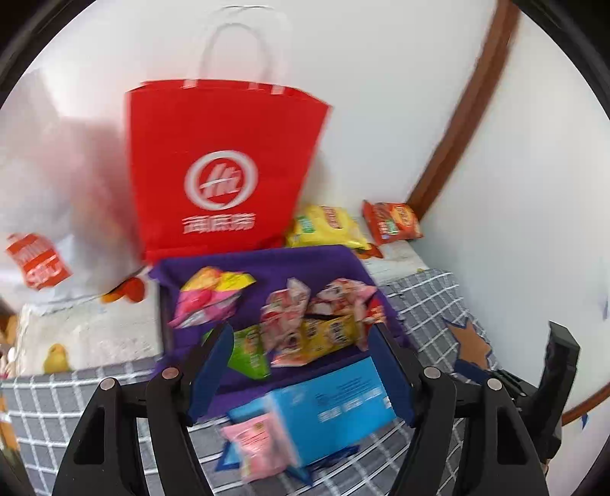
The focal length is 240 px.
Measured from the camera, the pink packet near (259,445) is 19.3 centimetres away.
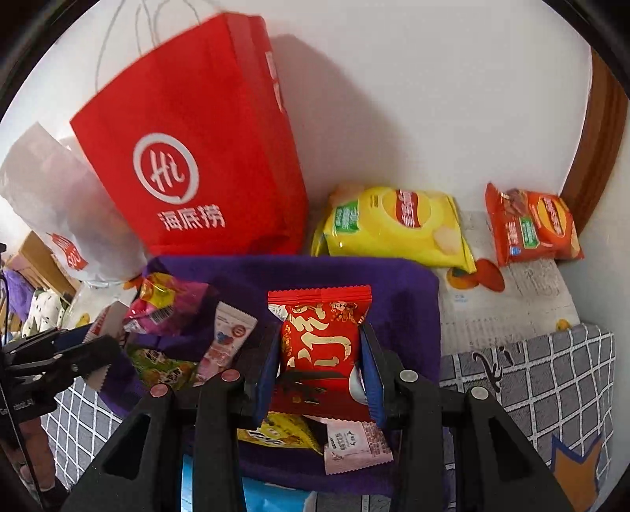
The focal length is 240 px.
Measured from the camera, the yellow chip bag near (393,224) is 25.7 centimetres away.
